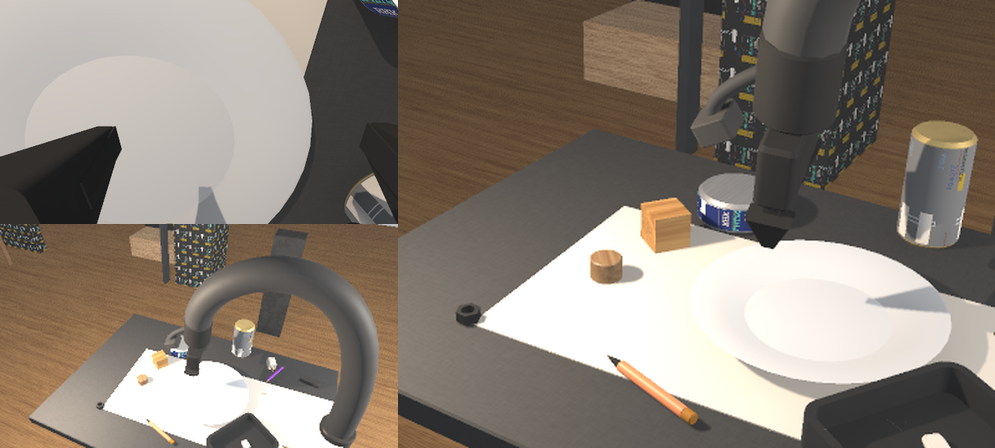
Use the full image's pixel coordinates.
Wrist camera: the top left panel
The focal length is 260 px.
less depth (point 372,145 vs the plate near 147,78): point 372,145
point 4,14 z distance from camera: 12.4 cm
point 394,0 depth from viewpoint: 12.4 cm
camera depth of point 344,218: 24.9 cm
